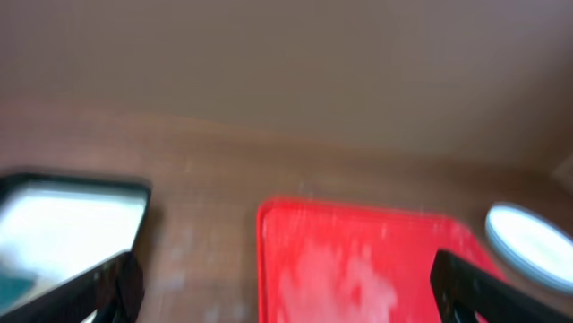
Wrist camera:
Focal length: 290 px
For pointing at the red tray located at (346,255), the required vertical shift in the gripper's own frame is down.
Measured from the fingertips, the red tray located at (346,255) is 373 mm away.
